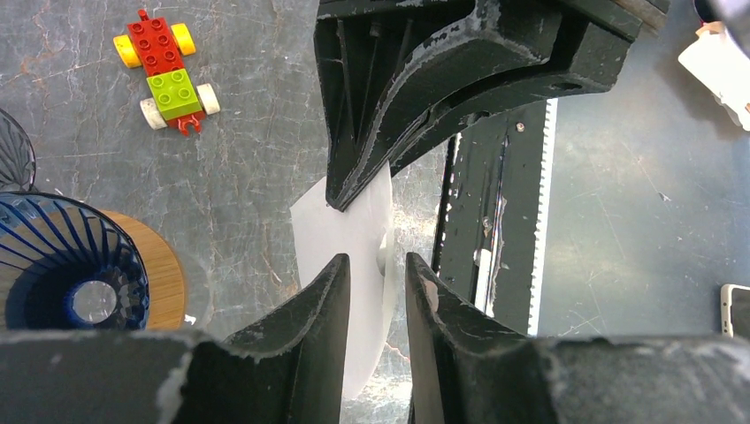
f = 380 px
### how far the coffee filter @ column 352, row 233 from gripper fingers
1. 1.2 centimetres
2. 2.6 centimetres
2.

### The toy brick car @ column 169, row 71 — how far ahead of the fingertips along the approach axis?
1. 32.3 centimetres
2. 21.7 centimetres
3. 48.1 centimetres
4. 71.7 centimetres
2.

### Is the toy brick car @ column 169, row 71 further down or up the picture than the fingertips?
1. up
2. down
1.

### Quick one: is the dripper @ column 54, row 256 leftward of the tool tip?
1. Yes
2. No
1.

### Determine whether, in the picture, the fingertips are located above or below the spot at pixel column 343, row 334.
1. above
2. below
1.

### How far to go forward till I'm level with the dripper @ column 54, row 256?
2.4 centimetres.

